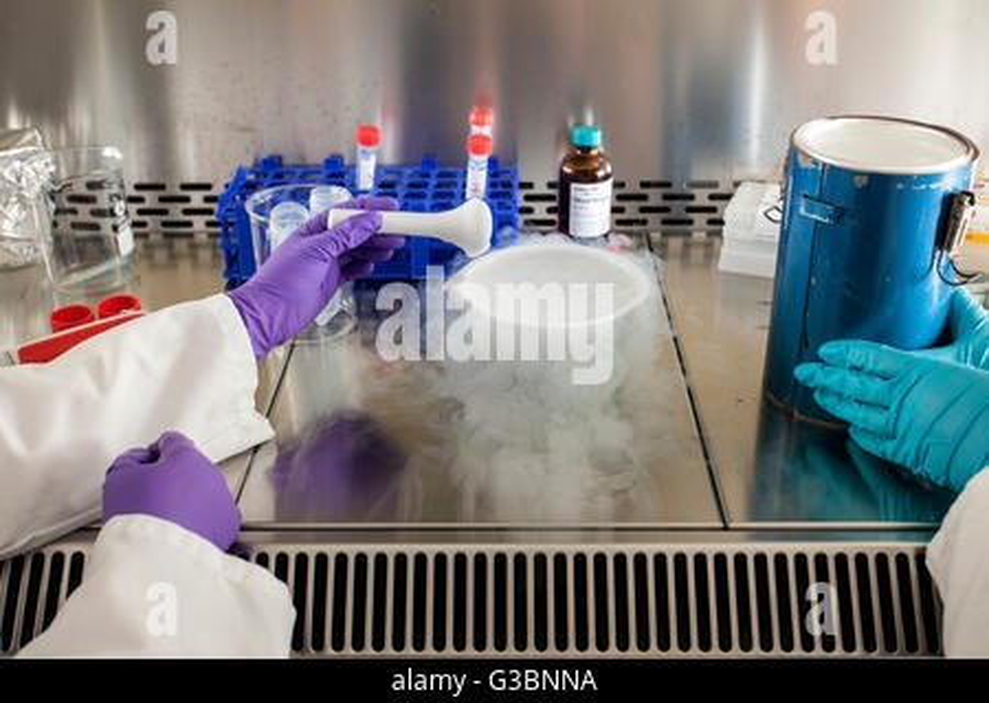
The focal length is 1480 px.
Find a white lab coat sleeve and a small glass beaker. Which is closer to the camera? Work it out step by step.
White lab coat sleeve: at (168, 600), depth ≈ 94.5 cm
Small glass beaker: at (275, 236), depth ≈ 129.9 cm
Compare the depths: 94.5 < 129.9
Answer: white lab coat sleeve
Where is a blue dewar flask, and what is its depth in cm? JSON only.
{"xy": [862, 242], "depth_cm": 104.6}
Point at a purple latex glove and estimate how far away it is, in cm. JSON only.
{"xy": [310, 273], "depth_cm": 118.9}
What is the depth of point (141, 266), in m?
1.402
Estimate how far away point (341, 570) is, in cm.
103.2
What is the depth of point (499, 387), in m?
1.194
